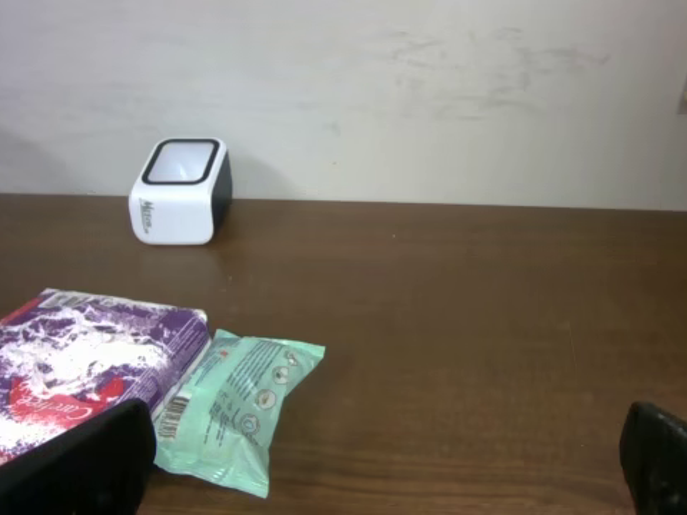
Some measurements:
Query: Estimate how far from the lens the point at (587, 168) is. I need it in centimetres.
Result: I'd say 56.4 cm.
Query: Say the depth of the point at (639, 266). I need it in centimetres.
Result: Approximately 46.4 cm.
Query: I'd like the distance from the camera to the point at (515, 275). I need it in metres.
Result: The camera is 0.460 m from the point at (515, 275).
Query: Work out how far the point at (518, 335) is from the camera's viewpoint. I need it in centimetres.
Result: 37.9 cm or so.
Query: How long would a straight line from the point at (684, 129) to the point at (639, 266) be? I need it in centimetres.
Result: Best guess: 20.2 cm.
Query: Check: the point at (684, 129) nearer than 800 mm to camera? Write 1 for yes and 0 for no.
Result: 1
